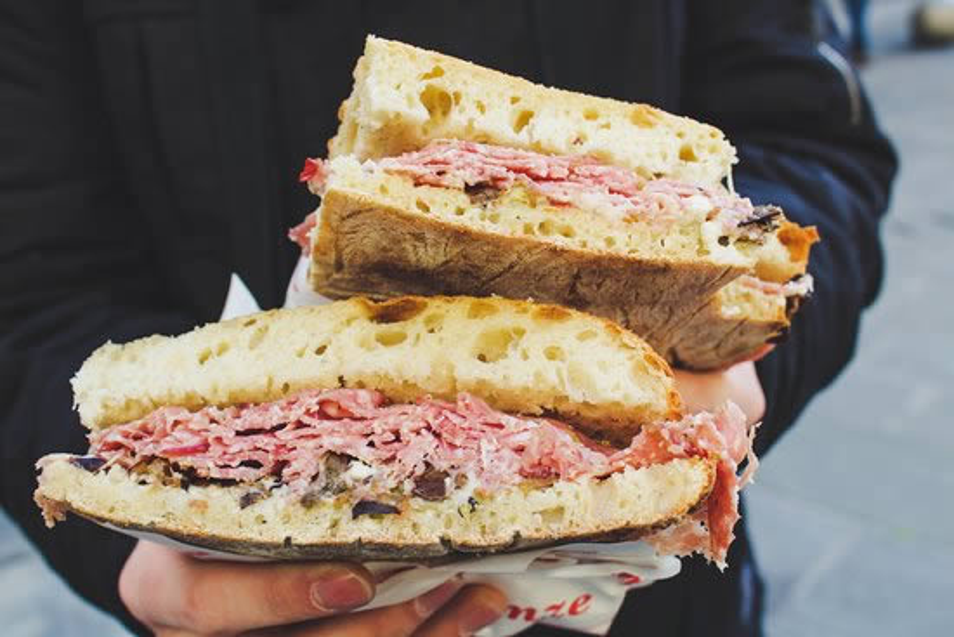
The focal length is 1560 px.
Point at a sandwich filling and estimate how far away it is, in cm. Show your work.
Location: (411, 452)
Endpoints: (94, 441), (755, 462)
Apparent span = √((755 − 94)² + (462 − 441)²) = 661 px
Real span ≈ 15.6 cm
Distance from the camera = focal length × real span / apparent span = 1560 × 15.6 / 661 = 36.8 cm
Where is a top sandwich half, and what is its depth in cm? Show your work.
Location: (547, 209)
Endpoints: (307, 162), (807, 276)
Apparent span = √((807 − 307)² + (276 − 162)²) = 513 px
Real span ≈ 12.4 cm
Distance from the camera = focal length × real span / apparent span = 1560 × 12.4 / 513 = 37.7 cm
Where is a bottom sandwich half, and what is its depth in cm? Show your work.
Location: (401, 434)
Endpoints: (42, 460), (750, 439)
Apparent span = √((750 − 42)² + (460 − 439)²) = 708 px
Real span ≈ 16.8 cm
Distance from the camera = focal length × real span / apparent span = 1560 × 16.8 / 708 = 37.0 cm
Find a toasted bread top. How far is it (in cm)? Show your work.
Location: (396, 360)
Endpoints: (84, 365), (666, 365)
Apparent span = 666 − 84 = 582 px
Real span ≈ 14.0 cm
Distance from the camera = focal length × real span / apparent span = 1560 × 14.0 / 582 = 37.5 cm
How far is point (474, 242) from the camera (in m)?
0.37
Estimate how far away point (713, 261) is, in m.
0.37
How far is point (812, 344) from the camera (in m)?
0.49
